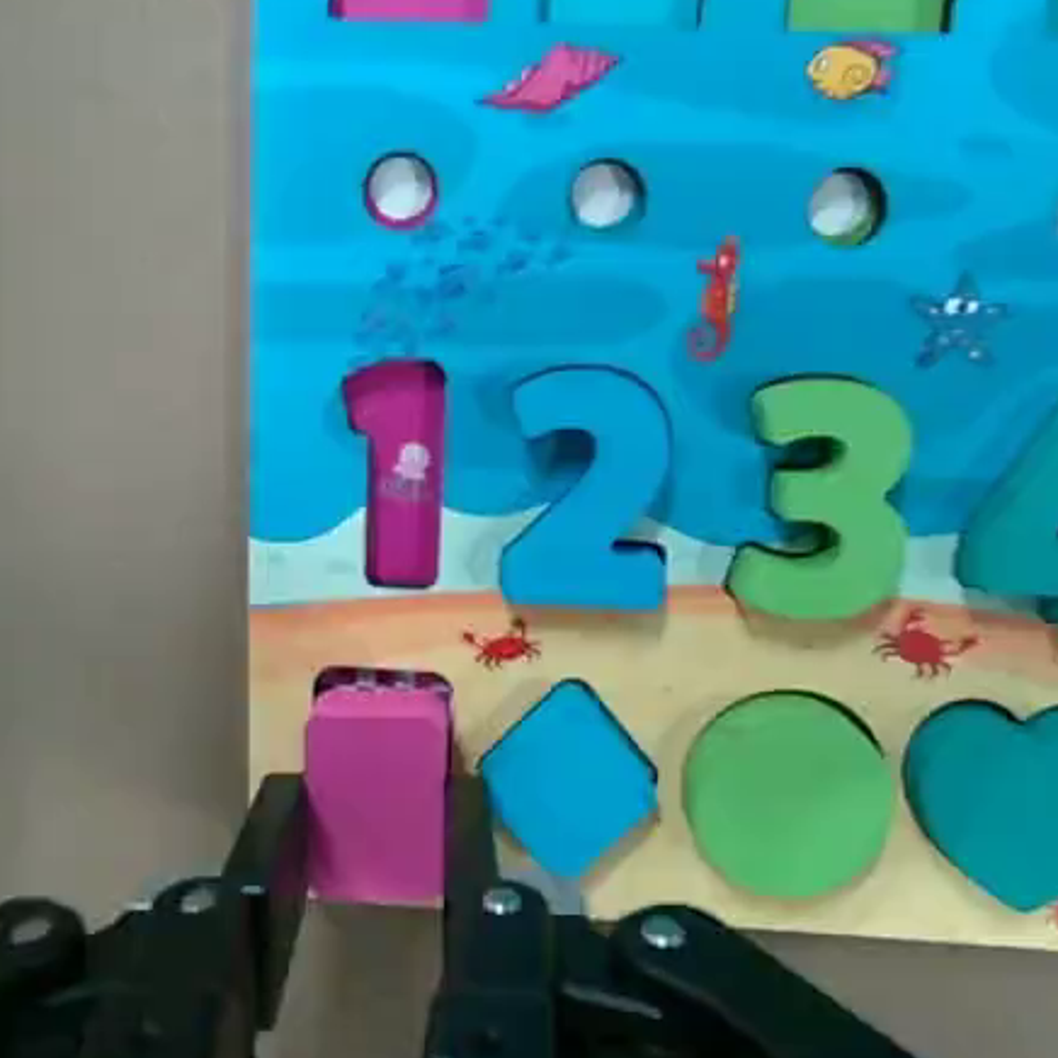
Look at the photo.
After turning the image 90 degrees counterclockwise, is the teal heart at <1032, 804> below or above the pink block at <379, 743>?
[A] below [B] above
[B]

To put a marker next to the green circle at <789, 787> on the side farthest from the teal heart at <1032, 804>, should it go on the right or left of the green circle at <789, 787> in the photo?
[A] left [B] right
[A]

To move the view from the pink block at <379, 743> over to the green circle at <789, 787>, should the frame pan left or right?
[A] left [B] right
[B]

